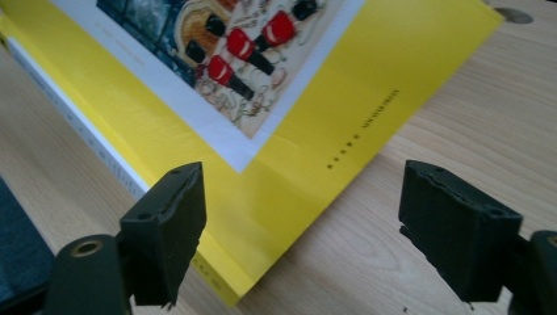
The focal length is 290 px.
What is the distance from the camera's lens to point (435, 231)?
0.080 meters

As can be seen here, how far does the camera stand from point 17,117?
23.0 cm

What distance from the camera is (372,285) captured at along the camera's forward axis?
0.149m

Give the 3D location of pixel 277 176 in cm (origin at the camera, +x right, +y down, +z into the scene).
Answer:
(0.0, 0.9, 13.6)

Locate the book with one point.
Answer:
(276, 99)

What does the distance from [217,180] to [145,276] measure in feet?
0.272

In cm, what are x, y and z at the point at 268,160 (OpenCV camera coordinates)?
(-0.4, 0.2, 13.7)

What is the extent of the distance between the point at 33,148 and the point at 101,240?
8.08 inches

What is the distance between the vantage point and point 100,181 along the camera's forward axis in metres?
0.190

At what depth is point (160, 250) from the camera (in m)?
0.064

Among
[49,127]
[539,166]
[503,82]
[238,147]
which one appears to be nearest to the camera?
[238,147]

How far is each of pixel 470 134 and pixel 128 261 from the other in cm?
24.7

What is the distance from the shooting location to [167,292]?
0.217 feet

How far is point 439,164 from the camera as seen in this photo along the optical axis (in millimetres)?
202

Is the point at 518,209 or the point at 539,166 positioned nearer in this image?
the point at 518,209

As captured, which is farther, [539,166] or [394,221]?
[539,166]

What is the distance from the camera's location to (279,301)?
0.144 m

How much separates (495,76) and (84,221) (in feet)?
1.189
